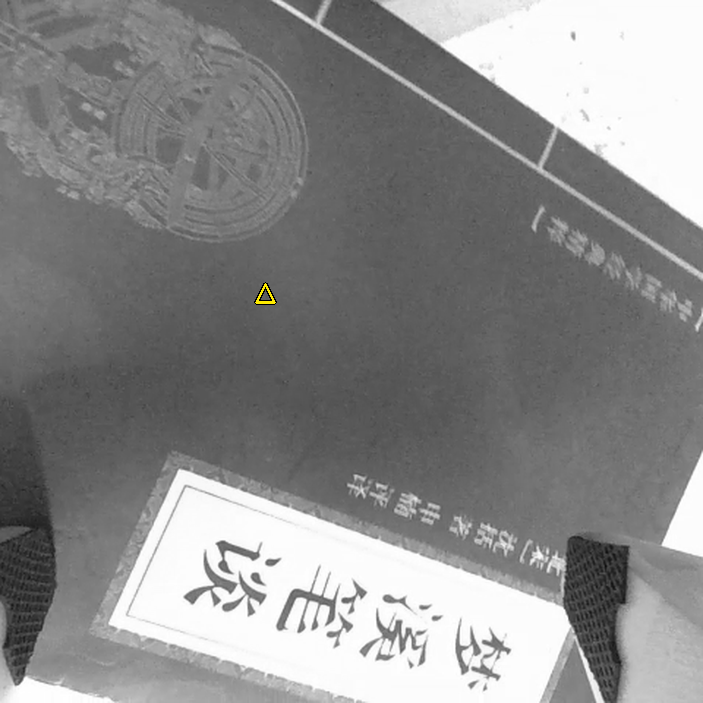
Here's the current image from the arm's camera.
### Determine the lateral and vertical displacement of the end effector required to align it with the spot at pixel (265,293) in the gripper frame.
left: 0.7 cm, up: 3.4 cm

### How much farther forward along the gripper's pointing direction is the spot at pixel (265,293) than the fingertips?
3.2 cm

